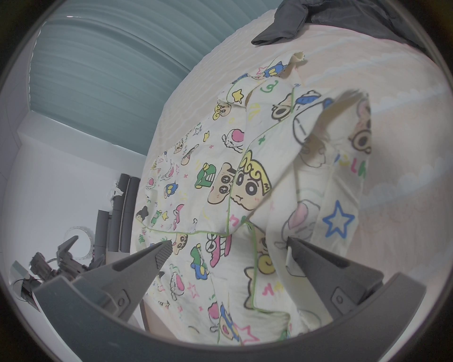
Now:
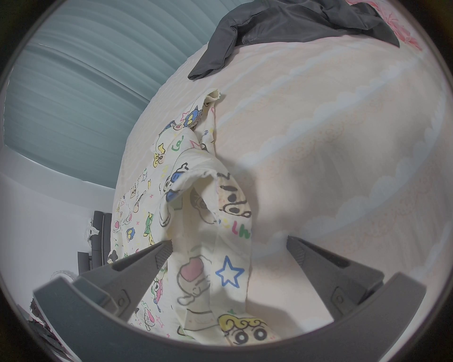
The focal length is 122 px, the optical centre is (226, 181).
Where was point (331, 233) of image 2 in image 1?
[413, 188]
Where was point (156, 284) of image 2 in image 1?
[211, 243]
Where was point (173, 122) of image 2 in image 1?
[248, 74]
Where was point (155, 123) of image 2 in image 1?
[207, 84]
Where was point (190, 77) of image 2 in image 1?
[255, 42]
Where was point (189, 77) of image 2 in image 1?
[253, 42]
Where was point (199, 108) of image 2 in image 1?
[284, 63]
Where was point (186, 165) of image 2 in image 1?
[314, 91]
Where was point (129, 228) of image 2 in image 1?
[170, 184]
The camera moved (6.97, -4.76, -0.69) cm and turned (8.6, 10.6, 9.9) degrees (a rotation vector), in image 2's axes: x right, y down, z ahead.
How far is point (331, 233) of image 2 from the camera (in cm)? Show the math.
Same point in image 1: (413, 188)
Lens distortion: too large to triangulate
Depth by eye ≈ 6.2 cm
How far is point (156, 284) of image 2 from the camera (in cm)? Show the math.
Same point in image 1: (211, 243)
Lens distortion: too large to triangulate
Depth by eye ≈ 11.9 cm
